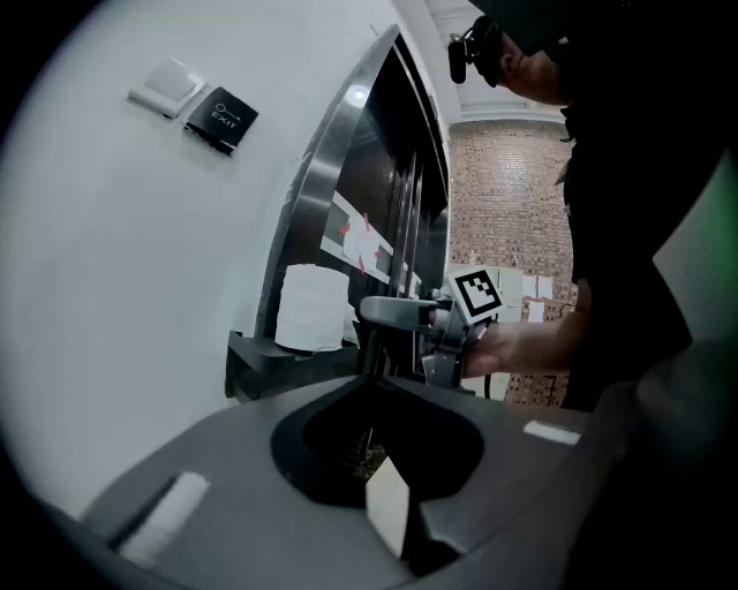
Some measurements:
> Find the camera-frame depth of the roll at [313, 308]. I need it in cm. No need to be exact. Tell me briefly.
The roll at [313, 308] sits 18cm from the camera.
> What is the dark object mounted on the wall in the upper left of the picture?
An exit sign or button
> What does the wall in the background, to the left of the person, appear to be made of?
It appears to be made of brick.
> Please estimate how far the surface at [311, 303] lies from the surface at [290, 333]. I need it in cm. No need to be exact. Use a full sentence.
The 3D distance between the surface at [311, 303] and the surface at [290, 333] comes to 4cm.
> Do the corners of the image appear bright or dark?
The corners of the image are mostly dark.
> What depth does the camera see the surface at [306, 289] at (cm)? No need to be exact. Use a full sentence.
The z-distance from the camera to the surface at [306, 289] is 18cm.
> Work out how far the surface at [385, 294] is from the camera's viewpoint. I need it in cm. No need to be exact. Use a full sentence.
In camera coordinates, the surface at [385, 294] has a depth of 59cm.
